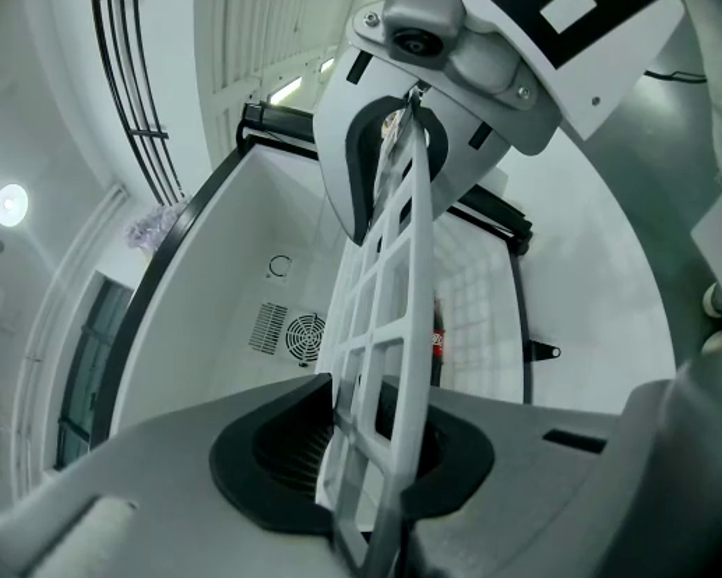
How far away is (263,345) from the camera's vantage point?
1.120ft

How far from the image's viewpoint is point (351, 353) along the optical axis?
103mm

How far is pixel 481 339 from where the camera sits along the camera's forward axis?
0.308 metres

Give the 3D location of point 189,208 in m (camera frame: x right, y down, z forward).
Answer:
(-0.176, -0.081, 0.169)

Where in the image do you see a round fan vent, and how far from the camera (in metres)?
(299, 335), 0.358 metres

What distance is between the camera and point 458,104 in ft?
0.241

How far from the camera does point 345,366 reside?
10.4cm

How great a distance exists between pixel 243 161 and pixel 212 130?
223.8cm

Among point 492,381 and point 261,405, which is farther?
point 492,381

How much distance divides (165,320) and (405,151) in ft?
0.780

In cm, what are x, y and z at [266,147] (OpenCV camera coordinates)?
(-12.5, -18.8, 22.9)

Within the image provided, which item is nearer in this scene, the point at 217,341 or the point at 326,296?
the point at 217,341

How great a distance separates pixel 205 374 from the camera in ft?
0.886

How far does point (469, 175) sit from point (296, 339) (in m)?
0.343

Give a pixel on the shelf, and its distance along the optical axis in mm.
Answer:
(386, 327), 78 mm

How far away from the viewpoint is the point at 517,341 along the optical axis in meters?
0.251

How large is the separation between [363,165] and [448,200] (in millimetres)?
54

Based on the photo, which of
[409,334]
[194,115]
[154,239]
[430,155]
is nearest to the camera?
[409,334]

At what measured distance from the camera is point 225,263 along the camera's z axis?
251 mm
